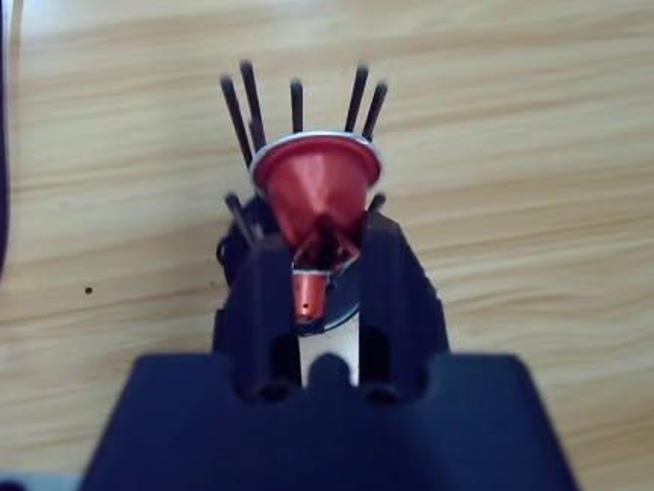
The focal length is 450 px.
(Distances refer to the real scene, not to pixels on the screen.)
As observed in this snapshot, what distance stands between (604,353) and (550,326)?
46 millimetres

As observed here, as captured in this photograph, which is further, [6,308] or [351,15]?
[351,15]

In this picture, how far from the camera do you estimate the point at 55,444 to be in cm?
29.3

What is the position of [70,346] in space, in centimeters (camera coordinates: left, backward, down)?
(17.4, -30.4, 6.8)

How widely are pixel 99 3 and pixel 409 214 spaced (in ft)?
0.95

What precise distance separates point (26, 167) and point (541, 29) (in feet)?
1.36

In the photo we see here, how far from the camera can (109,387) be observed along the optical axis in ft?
0.99

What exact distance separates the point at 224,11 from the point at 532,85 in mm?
252

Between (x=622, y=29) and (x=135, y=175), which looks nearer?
(x=135, y=175)

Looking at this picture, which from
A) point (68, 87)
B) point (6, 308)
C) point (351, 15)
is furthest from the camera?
point (351, 15)

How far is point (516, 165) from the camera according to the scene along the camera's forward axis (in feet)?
1.16

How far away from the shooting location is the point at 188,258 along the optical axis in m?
0.32

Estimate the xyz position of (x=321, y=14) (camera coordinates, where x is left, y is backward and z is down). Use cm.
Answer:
(0.4, -36.1, -18.4)

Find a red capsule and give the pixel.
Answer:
(315,193)

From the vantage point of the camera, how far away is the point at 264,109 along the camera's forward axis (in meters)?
0.34

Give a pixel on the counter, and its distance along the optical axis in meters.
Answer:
(557, 93), 0.366 meters

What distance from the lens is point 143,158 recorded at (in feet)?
1.08

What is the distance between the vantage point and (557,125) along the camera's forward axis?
1.183 ft

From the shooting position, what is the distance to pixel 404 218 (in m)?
0.34
